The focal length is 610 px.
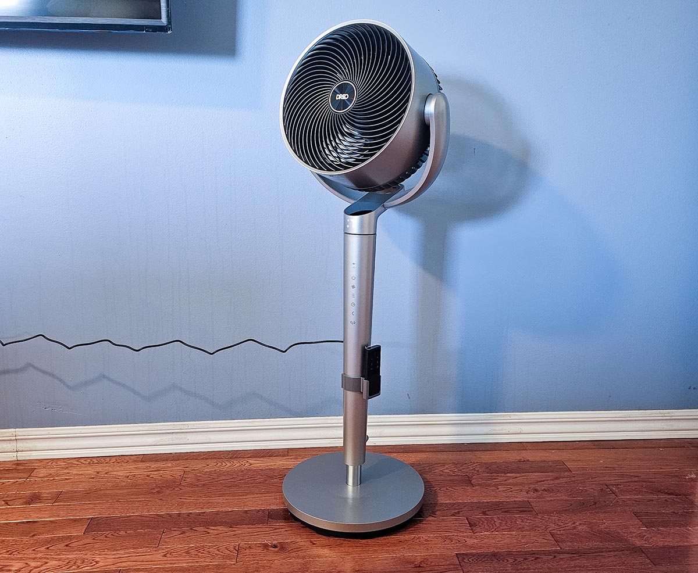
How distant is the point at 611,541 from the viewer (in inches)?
51.2

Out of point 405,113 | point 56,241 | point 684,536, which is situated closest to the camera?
point 405,113

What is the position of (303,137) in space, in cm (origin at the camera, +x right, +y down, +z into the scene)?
(-9, -30, 124)

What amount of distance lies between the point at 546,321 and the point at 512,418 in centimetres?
30

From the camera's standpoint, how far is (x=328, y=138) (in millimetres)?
1211

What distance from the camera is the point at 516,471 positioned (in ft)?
5.28

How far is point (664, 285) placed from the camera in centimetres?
176

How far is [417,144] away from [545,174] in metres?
0.62

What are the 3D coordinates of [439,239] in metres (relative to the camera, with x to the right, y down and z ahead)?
(0.25, -0.13, 1.67)

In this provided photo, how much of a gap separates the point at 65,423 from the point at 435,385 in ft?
3.39

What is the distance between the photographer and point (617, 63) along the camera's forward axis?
1.62m

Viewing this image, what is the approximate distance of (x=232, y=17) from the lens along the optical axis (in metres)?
1.51

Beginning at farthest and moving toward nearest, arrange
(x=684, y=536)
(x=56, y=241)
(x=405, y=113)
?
(x=56, y=241), (x=684, y=536), (x=405, y=113)

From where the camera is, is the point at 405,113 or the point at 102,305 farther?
the point at 102,305

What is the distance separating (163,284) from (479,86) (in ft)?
3.25

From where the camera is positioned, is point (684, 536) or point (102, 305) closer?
point (684, 536)

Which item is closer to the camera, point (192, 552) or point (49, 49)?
point (192, 552)

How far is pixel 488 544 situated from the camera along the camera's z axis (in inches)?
50.6

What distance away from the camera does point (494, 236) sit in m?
1.68

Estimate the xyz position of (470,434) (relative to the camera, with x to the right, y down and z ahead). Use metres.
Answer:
(0.35, 0.43, 1.76)

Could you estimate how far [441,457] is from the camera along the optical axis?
5.52 ft

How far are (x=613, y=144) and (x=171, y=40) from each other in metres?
1.20

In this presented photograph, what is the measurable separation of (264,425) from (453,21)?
120 cm
